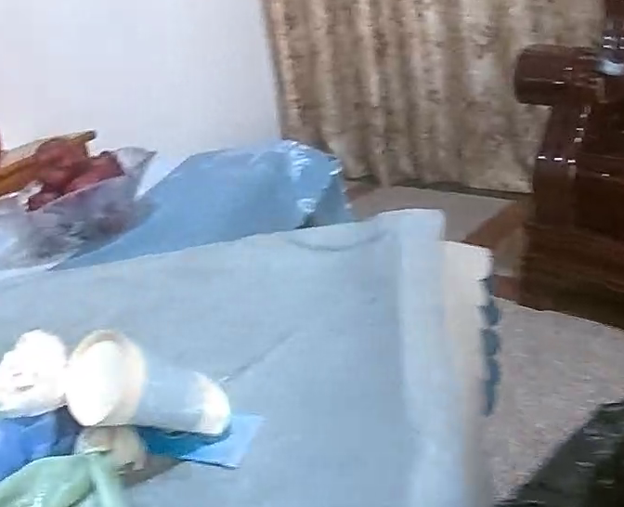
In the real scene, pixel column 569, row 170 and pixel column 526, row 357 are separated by 16.8 inches, point to point.
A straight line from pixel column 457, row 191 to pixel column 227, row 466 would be 81.7 inches long.
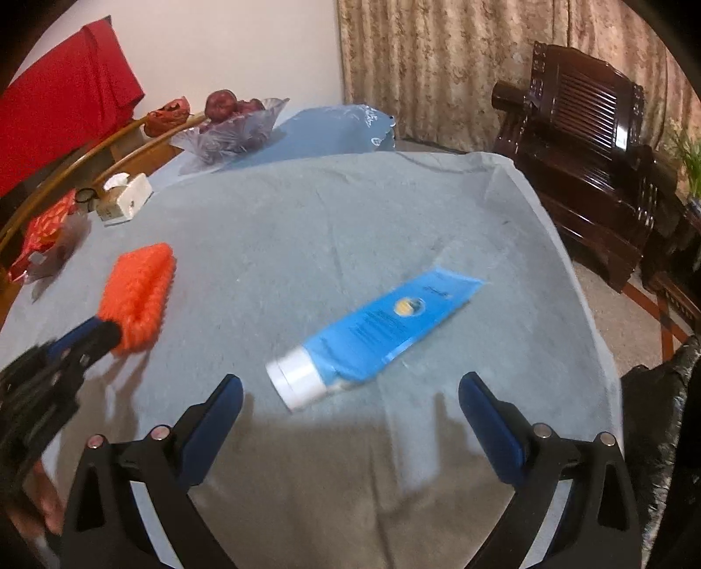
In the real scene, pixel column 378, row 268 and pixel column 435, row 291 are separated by 1.9 inches, point to point.
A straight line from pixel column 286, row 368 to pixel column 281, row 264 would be 3.9 inches long.
